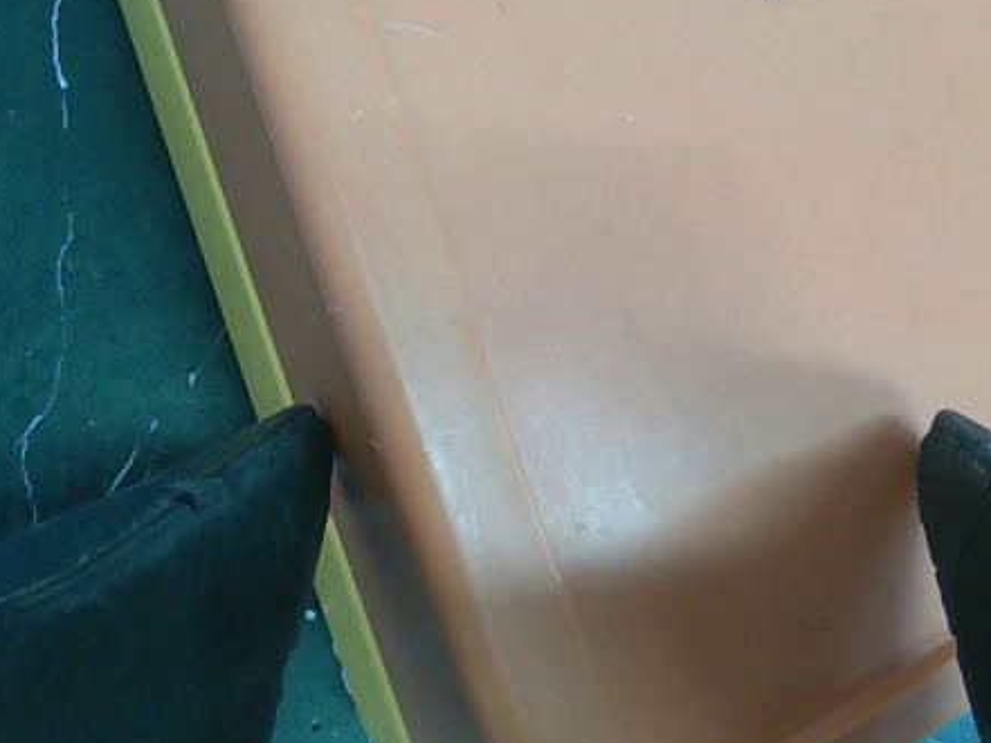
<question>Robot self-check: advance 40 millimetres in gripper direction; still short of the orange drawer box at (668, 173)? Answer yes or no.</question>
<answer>no</answer>
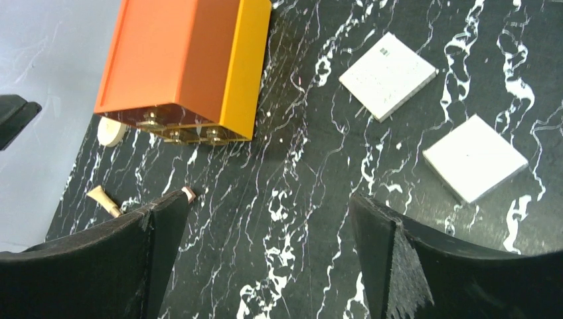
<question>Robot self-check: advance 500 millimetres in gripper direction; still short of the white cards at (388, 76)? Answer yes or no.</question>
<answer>no</answer>
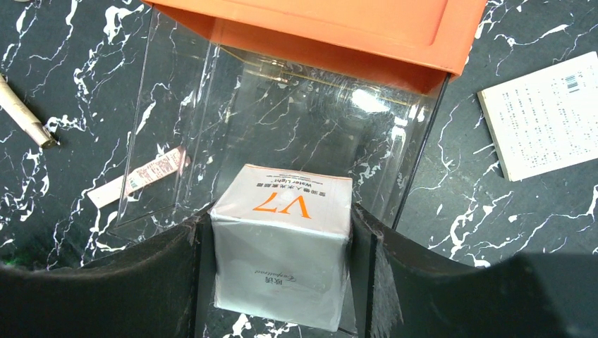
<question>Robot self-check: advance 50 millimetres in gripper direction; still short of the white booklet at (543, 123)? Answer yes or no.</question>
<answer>yes</answer>
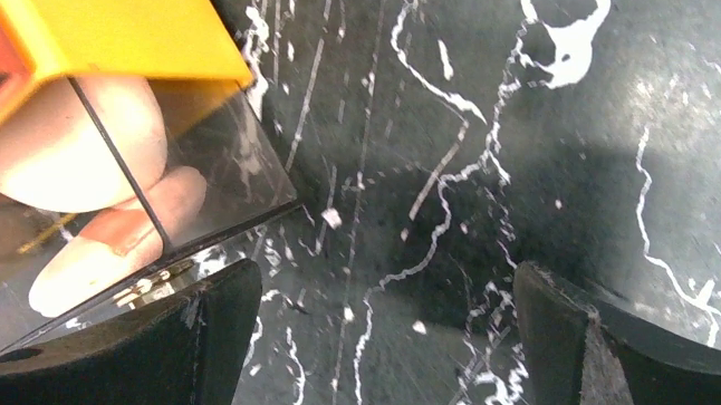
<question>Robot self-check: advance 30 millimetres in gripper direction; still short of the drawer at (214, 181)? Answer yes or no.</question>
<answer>no</answer>
